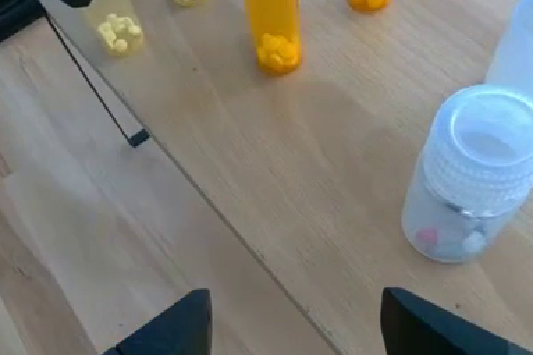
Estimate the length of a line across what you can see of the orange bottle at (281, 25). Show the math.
Real span ≈ 2.2 cm
Endpoints: (249, 27), (299, 24)
Apparent span = sqrt((299 - 249)^2 + (27 - 24)^2) = 50 px
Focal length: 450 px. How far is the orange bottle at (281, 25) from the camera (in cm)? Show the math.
Distance = focal length * real span / apparent span = 450 * 2.2 / 50 = 19.8 cm
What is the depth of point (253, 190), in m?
0.194
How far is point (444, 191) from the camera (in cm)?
13.3
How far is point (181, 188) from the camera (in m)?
0.378
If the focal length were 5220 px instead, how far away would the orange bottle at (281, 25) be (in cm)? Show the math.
Distance = focal length * real span / apparent span = 5220 * 2.2 / 50 = 229.7 cm
